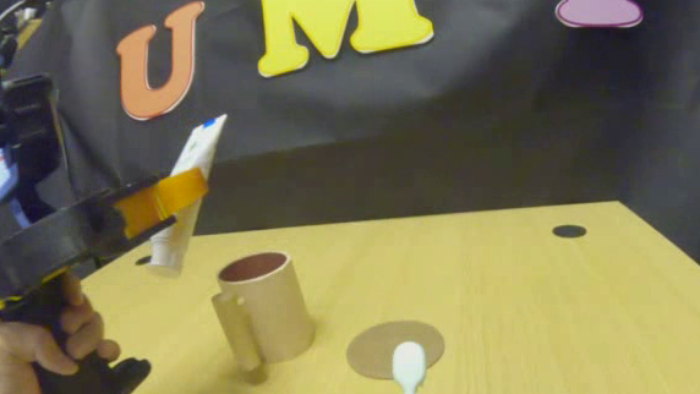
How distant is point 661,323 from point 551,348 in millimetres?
119

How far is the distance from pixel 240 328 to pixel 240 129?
0.604 m

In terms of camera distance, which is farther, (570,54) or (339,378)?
(570,54)

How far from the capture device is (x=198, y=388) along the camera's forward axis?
0.318 meters

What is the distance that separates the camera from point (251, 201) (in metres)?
0.842

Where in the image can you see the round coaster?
[389,345]

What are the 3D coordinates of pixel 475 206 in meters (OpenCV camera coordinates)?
(0.233, 0.017, 0.708)

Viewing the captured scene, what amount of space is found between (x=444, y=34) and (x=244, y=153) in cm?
48.0

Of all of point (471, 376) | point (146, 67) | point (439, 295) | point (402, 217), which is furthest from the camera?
point (146, 67)

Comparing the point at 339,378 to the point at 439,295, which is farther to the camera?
the point at 439,295

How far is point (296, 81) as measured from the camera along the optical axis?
2.509 feet

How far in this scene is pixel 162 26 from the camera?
35.31 inches

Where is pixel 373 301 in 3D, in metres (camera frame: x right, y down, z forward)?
(0.026, 0.136, 0.438)

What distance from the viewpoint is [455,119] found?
672 mm

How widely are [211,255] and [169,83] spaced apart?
0.522 m

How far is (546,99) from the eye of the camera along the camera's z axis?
0.600 meters

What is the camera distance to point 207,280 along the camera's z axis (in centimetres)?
60.9

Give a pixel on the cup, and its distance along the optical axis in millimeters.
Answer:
(266, 307), 334 millimeters

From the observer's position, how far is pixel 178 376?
342 millimetres
